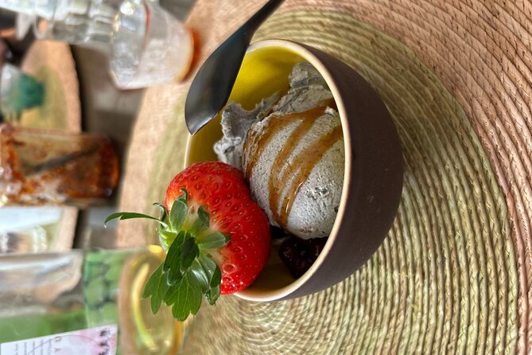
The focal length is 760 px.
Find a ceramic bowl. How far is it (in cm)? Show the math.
Location: (359, 164)
Edges: (295, 42), (347, 276)
Size in pixels = sqrt((347 - 295)^2 + (276 - 42)^2) = 240 px
Physical size: about 8.7 cm
Depth = focal length * physical size / size in pixels = 760 * 8.7 / 240 = 27.5 cm
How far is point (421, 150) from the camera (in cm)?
30.8
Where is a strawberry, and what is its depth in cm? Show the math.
Location: (206, 238)
Edges: (179, 319), (228, 165)
Size in pixels = sqrt((228 - 179)^2 + (319 - 165)^2) = 162 px
Physical size: about 6.1 cm
Depth = focal length * physical size / size in pixels = 760 * 6.1 / 162 = 28.6 cm
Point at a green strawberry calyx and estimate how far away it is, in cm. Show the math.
Location: (183, 259)
Edges: (181, 189), (188, 316)
Size in pixels = sqrt((188 - 181)^2 + (316 - 189)^2) = 127 px
Physical size: about 4.7 cm
Depth = focal length * physical size / size in pixels = 760 * 4.7 / 127 = 28.1 cm
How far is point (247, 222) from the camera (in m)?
0.293
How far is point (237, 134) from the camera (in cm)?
32.7
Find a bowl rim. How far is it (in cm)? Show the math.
Location: (347, 168)
Edges: (292, 292), (313, 48)
Size in pixels = sqrt((313 - 292)^2 + (292 - 48)^2) = 245 px
Physical size: about 9.0 cm
Depth = focal length * physical size / size in pixels = 760 * 9.0 / 245 = 27.9 cm
